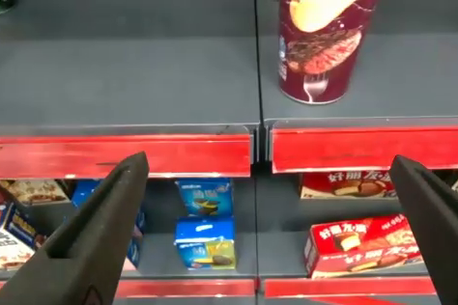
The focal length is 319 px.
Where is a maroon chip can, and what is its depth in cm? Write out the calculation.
Pixel: (318, 44)
Endpoints: (279, 52), (358, 52)
Apparent span = 358 - 279 = 79 px
Physical span ≈ 6.2 cm
Depth = focal length * physical span / apparent span = 319 * 6.2 / 79 = 25.0 cm
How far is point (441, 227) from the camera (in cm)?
9.3
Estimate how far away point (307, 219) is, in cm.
62.8
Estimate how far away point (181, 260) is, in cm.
56.3
